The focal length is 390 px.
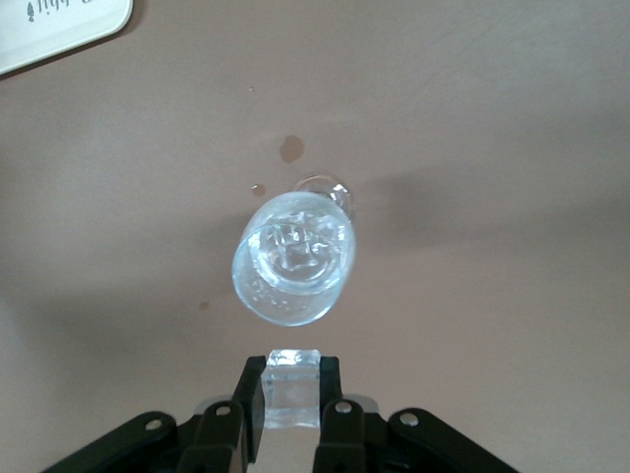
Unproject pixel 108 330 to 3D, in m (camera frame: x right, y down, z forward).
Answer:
(-0.258, 0.117, 0.480)

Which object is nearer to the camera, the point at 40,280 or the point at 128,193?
the point at 128,193

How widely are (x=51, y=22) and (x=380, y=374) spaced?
1.684 feet

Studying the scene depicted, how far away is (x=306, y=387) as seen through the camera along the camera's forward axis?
0.142 meters

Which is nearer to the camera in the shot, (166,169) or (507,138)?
(507,138)

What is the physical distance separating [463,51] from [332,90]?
0.125 meters

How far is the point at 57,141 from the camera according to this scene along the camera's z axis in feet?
1.384

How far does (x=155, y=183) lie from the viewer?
42.2 centimetres

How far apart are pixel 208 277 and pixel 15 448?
416 millimetres

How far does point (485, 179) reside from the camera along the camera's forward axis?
381 mm

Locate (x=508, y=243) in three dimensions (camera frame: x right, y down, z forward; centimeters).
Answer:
(20.0, 0.7, 39.5)

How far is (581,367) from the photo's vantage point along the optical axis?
422 millimetres

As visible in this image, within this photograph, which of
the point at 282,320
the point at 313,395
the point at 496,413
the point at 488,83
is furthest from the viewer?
the point at 496,413

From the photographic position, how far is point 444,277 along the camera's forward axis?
41.3 centimetres

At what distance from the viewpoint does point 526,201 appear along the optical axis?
15.03 inches

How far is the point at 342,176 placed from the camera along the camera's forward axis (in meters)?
0.397

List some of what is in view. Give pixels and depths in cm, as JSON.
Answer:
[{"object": "ice cube", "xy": [293, 388], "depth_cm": 14.2}]

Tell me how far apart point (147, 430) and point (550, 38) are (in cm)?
42.0
